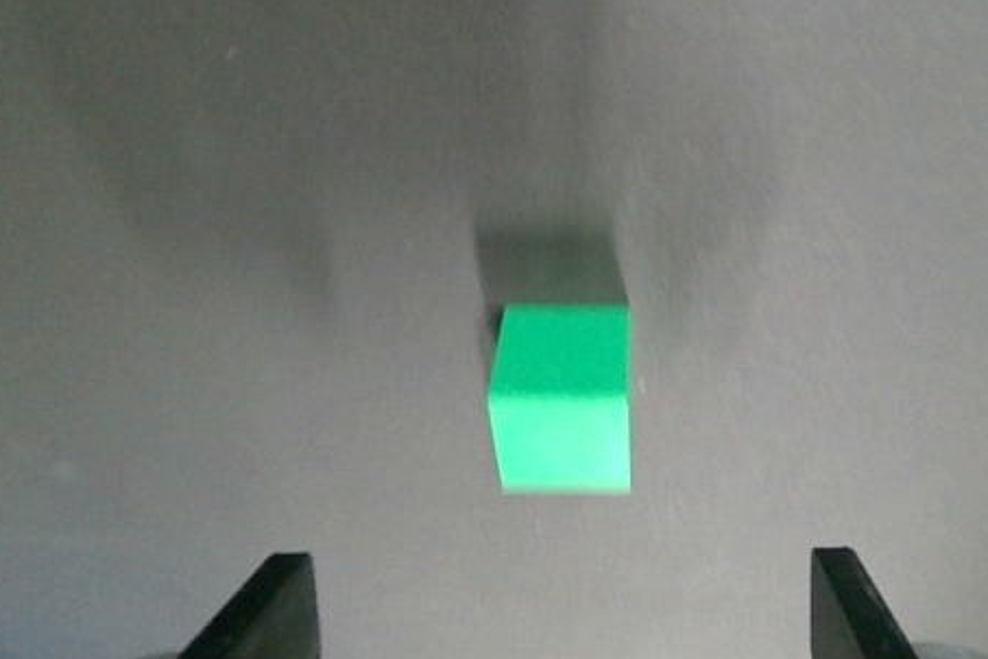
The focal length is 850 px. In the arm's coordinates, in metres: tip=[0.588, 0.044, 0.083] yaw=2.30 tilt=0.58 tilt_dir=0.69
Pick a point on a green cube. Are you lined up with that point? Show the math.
Green cube: at (561, 369)
Going straight down, the gripper lands at: (581, 402)
Offset right in the image ≈ -0.006 m
Offset up in the image ≈ 0.003 m
Image right, in the arm's axes = (cos(yaw), sin(yaw)) = (cos(2.30), sin(2.30)) = (-0.666, 0.746)
Image up, in the arm's axes = (-sin(yaw), cos(yaw)) = (-0.746, -0.666)
Move = offset right × image right + offset up × image up = -0.006 × (-0.666, 0.746) + 0.003 × (-0.746, -0.666) = (0.002, -0.006) m
Goal = tip + move = (0.588, 0.044) + (0.002, -0.006) = (0.590, 0.038) m
Length of the move = √(0.002² + (-0.006)²) = 0.006 m
Lined up (within 0.02 m)? 0.006 < 0.02, so yes
